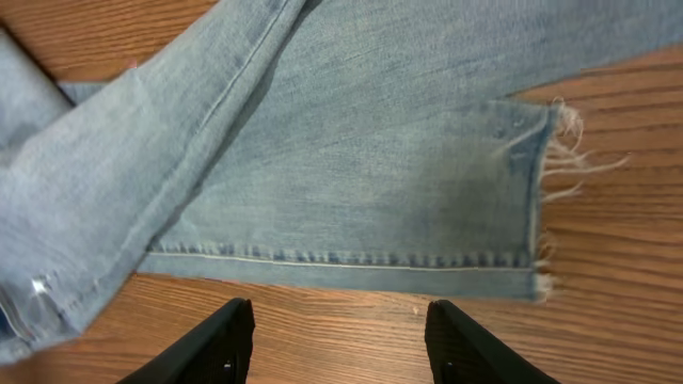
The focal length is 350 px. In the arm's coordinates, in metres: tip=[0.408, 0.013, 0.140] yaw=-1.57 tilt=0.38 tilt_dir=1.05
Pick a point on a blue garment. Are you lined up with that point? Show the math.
Blue garment: at (310, 154)
Going straight down, the gripper lands at: (411, 192)
Error right in the picture: about -0.073 m
Error up in the picture: about 0.022 m
Picture right, in the arm's axes = (cos(yaw), sin(yaw)) = (cos(-1.57), sin(-1.57)) = (0.001, -1.000)
Picture up, in the arm's axes = (-sin(yaw), cos(yaw)) = (1.000, 0.001)
Move = error right * picture right + error up * picture up = -0.073 * (0.001, -1.000) + 0.022 * (1.000, 0.001) = (0.022, 0.073) m
New position = tip + move = (0.408, 0.013) + (0.022, 0.073) = (0.430, 0.086) m
Distance to move = sqrt(0.022^2 + 0.073^2) = 0.076 m
Lined up (within 0.02 m)? 0.076 >= 0.02, so no
